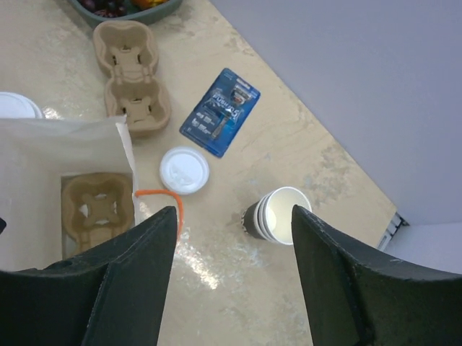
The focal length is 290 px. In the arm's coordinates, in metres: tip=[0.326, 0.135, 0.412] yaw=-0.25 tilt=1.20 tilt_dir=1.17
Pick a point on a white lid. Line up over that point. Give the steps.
White lid: pixel (185, 171)
Where the gripper would land: (158, 247)
Offset right in the image ≈ 0.036 m
Offset up in the image ≈ 0.142 m
Image right, in the arm's axes = (cos(yaw), sin(yaw)) = (cos(-0.25), sin(-0.25)) = (0.969, -0.247)
Image up, in the arm's axes = (-sin(yaw), cos(yaw)) = (0.247, 0.969)
Move = offset right × image right + offset up × image up = 0.036 × (0.969, -0.247) + 0.142 × (0.247, 0.969) = (0.070, 0.129) m
Goal = tip + move = (0.326, 0.135) + (0.070, 0.129) = (0.396, 0.264) m
Distance to move = √(0.070² + 0.129²) = 0.147 m
Lined up to begin with (within 0.02 m)? 0.147 ≥ 0.02, so no
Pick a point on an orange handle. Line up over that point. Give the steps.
Orange handle: pixel (156, 192)
Where the gripper would land: (158, 247)
Offset right in the image ≈ -0.013 m
Offset up in the image ≈ 0.100 m
Image right, in the arm's axes = (cos(yaw), sin(yaw)) = (cos(-0.25), sin(-0.25)) = (0.969, -0.247)
Image up, in the arm's axes = (-sin(yaw), cos(yaw)) = (0.247, 0.969)
Move = offset right × image right + offset up × image up = -0.013 × (0.969, -0.247) + 0.100 × (0.247, 0.969) = (0.012, 0.100) m
Goal = tip + move = (0.326, 0.135) + (0.012, 0.100) = (0.338, 0.235) m
Distance to move = √(0.012² + 0.100²) = 0.101 m
Lined up to begin with (within 0.02 m)? 0.101 ≥ 0.02, so no
